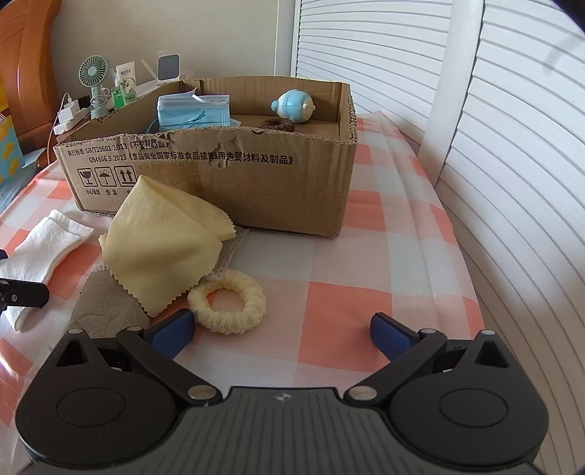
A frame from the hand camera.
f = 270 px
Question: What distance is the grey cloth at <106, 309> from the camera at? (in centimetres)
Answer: 12.6 cm

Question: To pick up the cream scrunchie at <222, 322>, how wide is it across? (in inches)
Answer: 1.6 in

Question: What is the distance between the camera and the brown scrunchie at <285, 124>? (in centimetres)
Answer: 29.3 cm

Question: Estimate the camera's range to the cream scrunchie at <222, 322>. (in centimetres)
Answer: 14.1 cm

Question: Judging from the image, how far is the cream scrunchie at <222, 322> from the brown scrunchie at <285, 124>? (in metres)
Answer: 0.242 m

